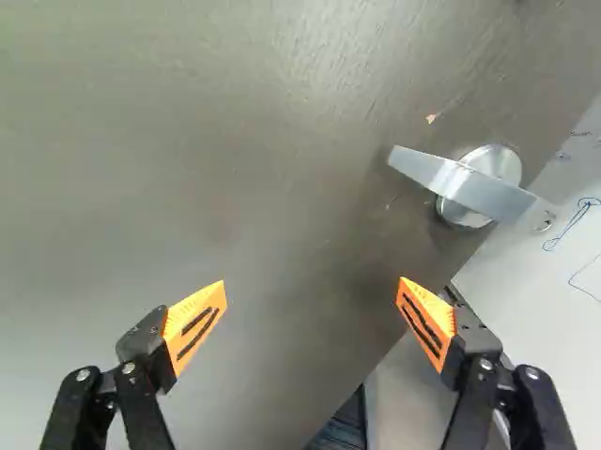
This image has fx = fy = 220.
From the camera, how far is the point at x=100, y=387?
That's 98mm.

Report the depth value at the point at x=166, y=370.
Close to 114mm.

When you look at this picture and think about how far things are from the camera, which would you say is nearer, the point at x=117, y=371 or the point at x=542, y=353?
That's the point at x=117, y=371.

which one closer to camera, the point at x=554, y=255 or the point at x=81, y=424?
the point at x=81, y=424

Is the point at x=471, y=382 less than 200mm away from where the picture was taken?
Yes.

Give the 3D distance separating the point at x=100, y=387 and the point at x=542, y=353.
Around 700mm.

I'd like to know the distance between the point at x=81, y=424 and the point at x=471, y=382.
Roughly 158mm in a straight line.

